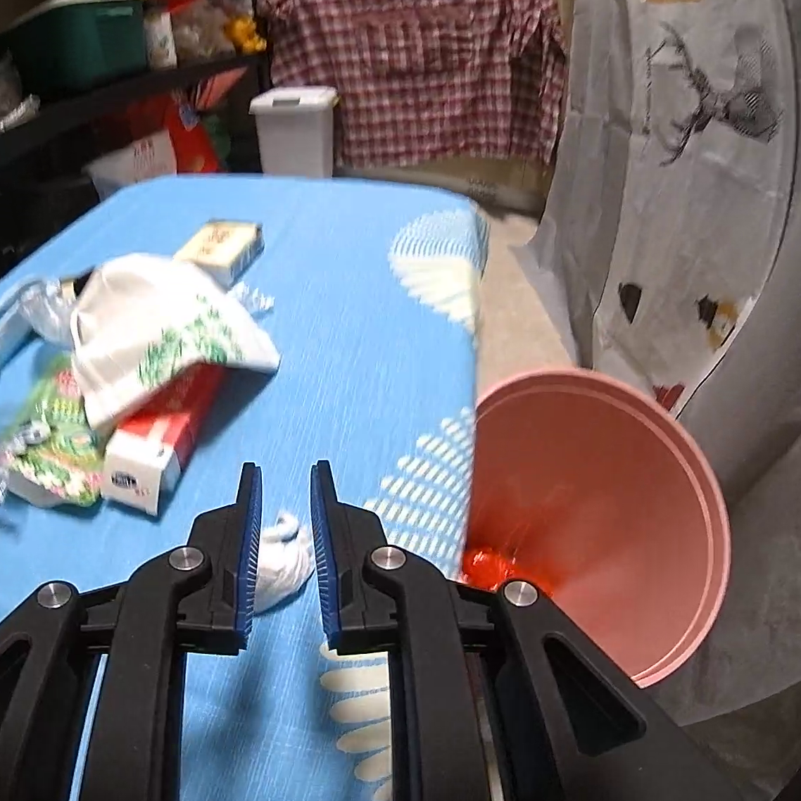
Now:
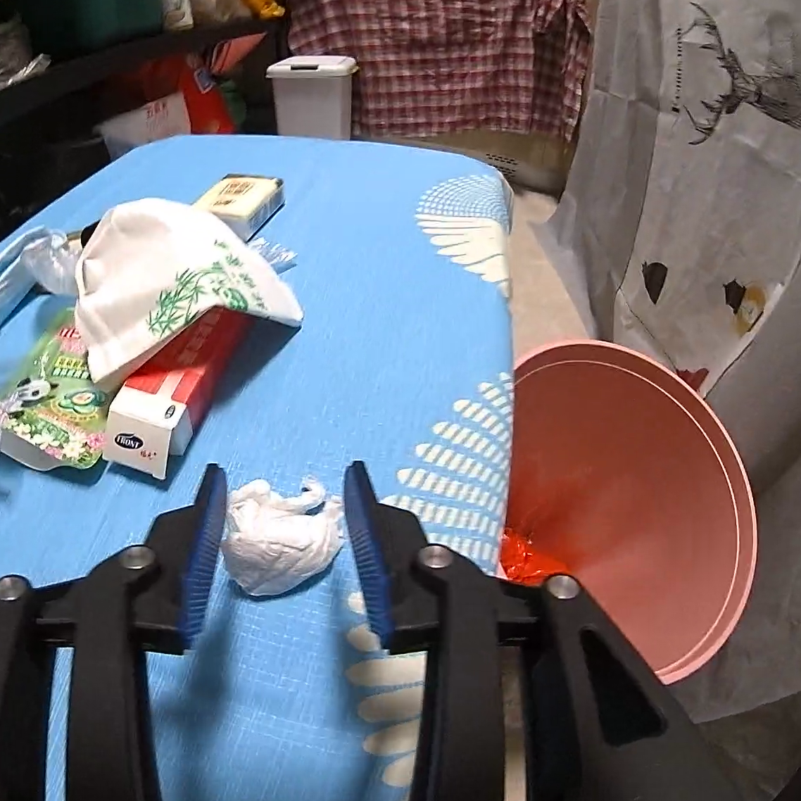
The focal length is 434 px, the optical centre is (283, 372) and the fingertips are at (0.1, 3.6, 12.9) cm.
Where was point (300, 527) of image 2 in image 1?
[275, 553]
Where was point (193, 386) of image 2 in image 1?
[179, 430]
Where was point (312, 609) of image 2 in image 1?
[288, 625]
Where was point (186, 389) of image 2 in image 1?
[174, 433]
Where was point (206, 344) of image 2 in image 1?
[190, 393]
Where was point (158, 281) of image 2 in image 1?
[145, 336]
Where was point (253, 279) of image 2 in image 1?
[232, 330]
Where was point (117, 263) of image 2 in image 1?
[109, 317]
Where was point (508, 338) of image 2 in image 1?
[471, 374]
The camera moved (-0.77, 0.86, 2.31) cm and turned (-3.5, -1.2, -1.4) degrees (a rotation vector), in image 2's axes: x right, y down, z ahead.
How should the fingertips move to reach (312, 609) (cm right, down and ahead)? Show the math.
Same point in image 1: (288, 625)
Lens distortion: too large to triangulate
Depth by eye ~ 14.4 cm
Right of the camera ~ 1.1 cm
Down from the camera ~ 8.9 cm
From the fingertips = (right, down, depth) - fingertips = (1.1, 8.9, 14.4) - (0.1, 3.6, 12.9) = (1.0, 5.3, 1.5) cm
Is that point where the fingertips would close? no
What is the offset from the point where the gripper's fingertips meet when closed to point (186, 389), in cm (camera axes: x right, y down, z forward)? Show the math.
Same point in image 1: (174, 433)
Lens distortion: too large to triangulate
Depth by eye ~ 18.9 cm
Right of the camera = (x - centre x) * depth / focal length = (186 - 283) * 18.9 / 434 = -4.2 cm
Down from the camera = (y - centre y) * depth / focal length = (389 - 372) * 18.9 / 434 = 0.7 cm
From the fingertips = (right, down, depth) - fingertips = (-4.2, 0.7, 18.9) - (0.1, 3.6, 12.9) = (-4.3, -2.9, 6.0) cm
Is that point where the fingertips would close? no
